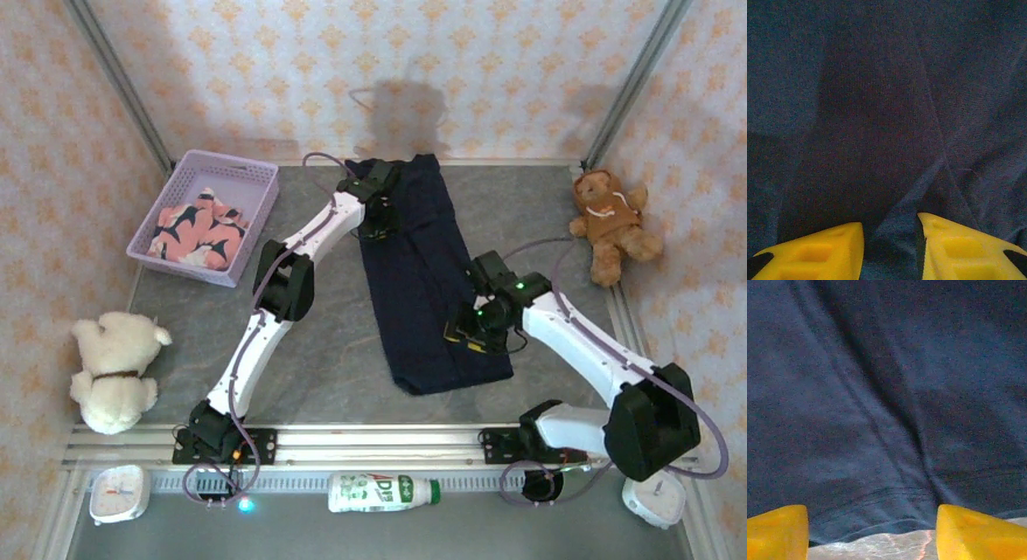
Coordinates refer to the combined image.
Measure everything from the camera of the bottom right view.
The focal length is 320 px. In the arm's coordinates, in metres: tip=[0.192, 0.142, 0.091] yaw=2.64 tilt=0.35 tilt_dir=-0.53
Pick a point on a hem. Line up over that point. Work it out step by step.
Hem: pixel (872, 512)
Going straight down, the gripper lands at: (925, 407)
Error right in the picture ≈ -0.027 m
Error up in the picture ≈ -0.078 m
Picture right, in the arm's axes = (cos(yaw), sin(yaw)) = (cos(2.64), sin(2.64)) = (-0.877, 0.481)
Picture up, in the arm's axes = (-sin(yaw), cos(yaw)) = (-0.481, -0.877)
Move = error right × picture right + error up × picture up = -0.027 × (-0.877, 0.481) + (-0.078) × (-0.481, -0.877) = (0.061, 0.055) m
Goal = tip + move = (0.192, 0.142) + (0.061, 0.055) = (0.253, 0.197) m
Distance to move = √(0.061² + 0.055²) = 0.082 m
Lined up already (within 0.02 m)? 0.082 ≥ 0.02, so no
